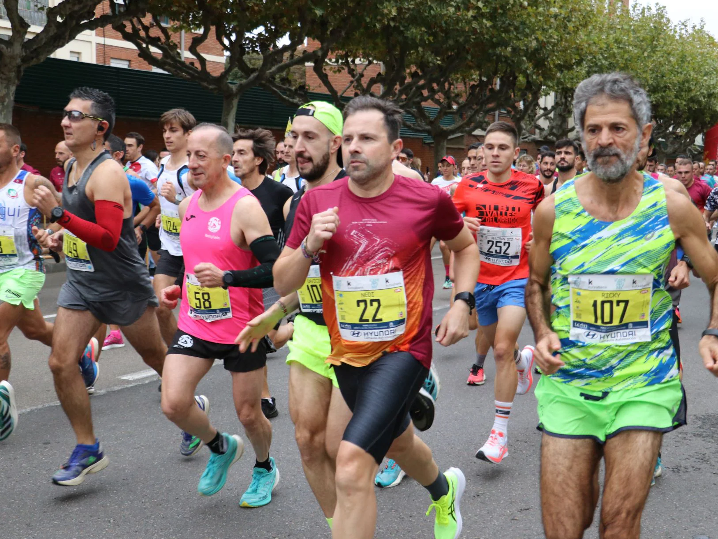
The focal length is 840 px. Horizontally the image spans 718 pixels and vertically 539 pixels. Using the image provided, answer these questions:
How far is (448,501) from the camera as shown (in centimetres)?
376

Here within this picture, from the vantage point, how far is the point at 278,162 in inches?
509

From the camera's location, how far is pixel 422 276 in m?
3.43

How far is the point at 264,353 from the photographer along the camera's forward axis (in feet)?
14.5

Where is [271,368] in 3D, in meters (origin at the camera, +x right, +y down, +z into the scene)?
(-0.79, 0.89, 7.52)

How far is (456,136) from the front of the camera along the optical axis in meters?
37.4

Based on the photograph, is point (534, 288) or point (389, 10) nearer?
point (534, 288)

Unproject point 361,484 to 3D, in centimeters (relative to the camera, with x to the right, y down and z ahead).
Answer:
(1, 76, 295)

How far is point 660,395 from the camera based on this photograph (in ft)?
9.53

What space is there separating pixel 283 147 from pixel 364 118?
13.0 ft

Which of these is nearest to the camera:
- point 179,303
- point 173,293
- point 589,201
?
point 589,201

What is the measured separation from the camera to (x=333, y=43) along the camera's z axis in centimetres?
1876

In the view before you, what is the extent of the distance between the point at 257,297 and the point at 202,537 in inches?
49.5

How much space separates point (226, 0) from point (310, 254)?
14938mm

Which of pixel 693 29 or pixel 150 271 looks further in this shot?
pixel 693 29

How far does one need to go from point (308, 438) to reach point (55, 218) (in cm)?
178

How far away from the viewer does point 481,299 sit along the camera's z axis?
18.8 feet

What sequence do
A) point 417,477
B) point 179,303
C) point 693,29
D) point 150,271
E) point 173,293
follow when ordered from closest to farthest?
point 417,477 → point 173,293 → point 179,303 → point 150,271 → point 693,29

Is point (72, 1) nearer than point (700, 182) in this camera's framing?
No

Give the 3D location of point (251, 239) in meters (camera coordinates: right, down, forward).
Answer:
(-0.54, -0.15, 4.21)

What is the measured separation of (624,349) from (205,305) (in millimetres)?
2163

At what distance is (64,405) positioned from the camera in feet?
14.8

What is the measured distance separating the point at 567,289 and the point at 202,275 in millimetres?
1705
